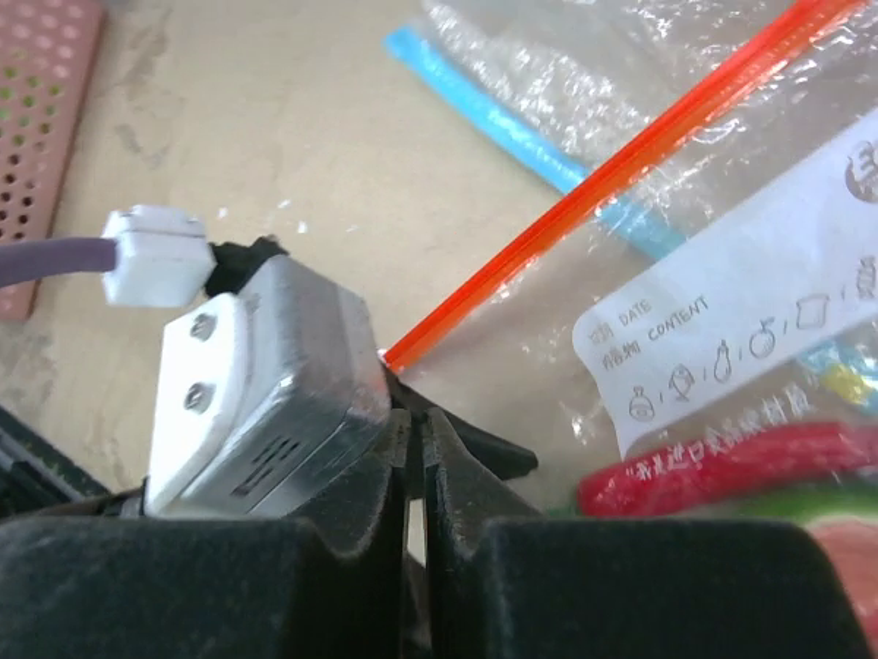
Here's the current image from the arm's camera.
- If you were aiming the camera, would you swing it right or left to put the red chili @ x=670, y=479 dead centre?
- Right.
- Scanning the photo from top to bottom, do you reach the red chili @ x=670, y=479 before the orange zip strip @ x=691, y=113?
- No.
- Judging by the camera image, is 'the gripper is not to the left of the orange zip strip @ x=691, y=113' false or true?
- False.
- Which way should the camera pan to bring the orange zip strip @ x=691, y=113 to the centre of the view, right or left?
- Right.
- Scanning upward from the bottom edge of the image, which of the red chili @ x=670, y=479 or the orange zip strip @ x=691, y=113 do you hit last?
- The orange zip strip.
